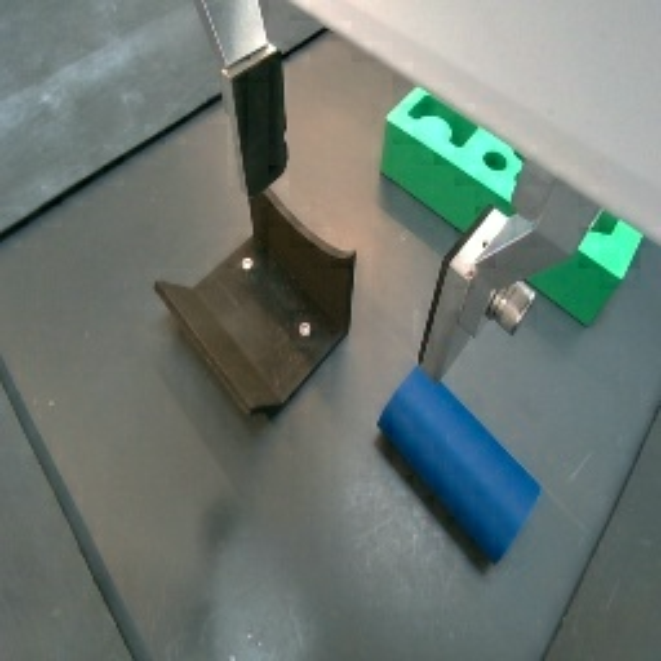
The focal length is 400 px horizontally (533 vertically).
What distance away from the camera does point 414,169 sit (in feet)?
1.31

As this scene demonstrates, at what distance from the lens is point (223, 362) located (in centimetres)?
29.5

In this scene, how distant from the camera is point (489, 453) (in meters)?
0.26

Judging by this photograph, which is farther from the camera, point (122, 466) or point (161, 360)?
point (161, 360)

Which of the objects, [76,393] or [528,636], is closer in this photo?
[528,636]

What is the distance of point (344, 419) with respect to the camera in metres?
0.31

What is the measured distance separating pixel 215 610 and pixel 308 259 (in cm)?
19.9

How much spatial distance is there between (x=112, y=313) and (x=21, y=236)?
0.427 ft

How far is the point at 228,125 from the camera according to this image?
468 mm

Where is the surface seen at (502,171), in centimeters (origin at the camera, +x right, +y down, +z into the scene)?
(16.1, -10.7, 36.1)

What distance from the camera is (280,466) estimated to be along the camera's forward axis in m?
0.29

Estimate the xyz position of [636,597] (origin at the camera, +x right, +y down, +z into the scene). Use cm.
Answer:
(18.2, 11.6, 23.2)

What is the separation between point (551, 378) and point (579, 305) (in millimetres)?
59

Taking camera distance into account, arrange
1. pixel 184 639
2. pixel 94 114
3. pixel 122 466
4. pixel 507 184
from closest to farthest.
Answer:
pixel 184 639 < pixel 122 466 < pixel 507 184 < pixel 94 114

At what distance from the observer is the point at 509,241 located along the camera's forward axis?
0.10 metres

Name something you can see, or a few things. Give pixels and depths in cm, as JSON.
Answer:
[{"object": "blue oval peg", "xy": [460, 460], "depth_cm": 26.1}, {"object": "fixture", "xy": [264, 321], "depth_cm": 34.1}]

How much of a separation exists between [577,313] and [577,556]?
0.16 metres

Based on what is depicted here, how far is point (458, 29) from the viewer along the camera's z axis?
0.07 m
